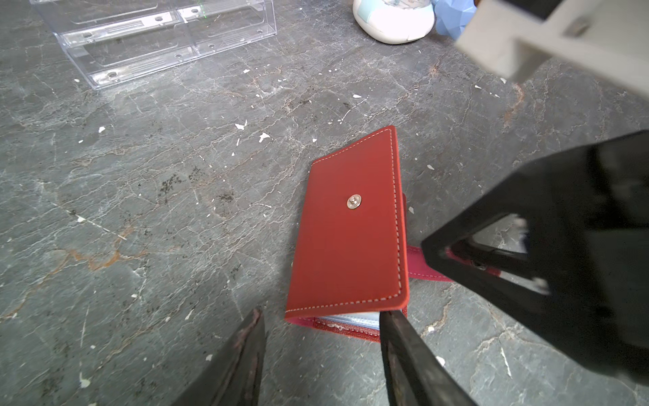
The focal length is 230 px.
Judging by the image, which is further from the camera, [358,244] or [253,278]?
[253,278]

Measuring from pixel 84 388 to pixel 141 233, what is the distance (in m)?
0.078

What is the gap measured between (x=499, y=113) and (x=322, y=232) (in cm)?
26.4

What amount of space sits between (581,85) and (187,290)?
1.686ft

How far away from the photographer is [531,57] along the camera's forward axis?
0.309 feet

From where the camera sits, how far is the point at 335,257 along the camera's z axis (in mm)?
119

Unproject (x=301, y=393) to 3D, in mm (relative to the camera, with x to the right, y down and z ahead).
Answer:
(-13, 102, 123)

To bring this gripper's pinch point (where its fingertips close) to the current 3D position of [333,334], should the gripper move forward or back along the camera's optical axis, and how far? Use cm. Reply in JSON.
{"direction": "forward", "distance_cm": 4.4}

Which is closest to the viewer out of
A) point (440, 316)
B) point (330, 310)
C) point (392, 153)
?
point (330, 310)

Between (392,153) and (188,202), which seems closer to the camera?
(392,153)

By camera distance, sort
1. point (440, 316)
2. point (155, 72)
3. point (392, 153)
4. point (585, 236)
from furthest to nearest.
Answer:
point (155, 72) > point (440, 316) > point (392, 153) > point (585, 236)

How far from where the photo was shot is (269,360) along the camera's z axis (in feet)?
0.424

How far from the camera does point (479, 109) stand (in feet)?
0.862

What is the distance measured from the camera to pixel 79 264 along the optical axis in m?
0.143

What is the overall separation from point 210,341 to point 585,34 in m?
0.210

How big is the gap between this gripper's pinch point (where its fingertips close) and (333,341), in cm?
5.4

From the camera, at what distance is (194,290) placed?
0.470ft

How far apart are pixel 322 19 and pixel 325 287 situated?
0.337m

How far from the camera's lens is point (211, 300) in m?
0.141

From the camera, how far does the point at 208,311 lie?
0.455 ft

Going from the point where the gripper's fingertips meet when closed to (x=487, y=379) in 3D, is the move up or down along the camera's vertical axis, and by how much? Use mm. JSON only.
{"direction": "down", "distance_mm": 56}

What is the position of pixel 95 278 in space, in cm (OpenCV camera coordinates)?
(-14.2, 5.0, 14.0)

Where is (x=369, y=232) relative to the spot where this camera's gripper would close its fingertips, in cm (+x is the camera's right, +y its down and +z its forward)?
(2.3, -3.2, 1.9)

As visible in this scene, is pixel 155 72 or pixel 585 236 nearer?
pixel 585 236

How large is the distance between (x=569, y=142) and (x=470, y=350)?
0.256 metres

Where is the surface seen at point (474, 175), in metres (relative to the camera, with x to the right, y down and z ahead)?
(0.142, -0.015, 0.215)

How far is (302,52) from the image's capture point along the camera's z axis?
10.77 inches
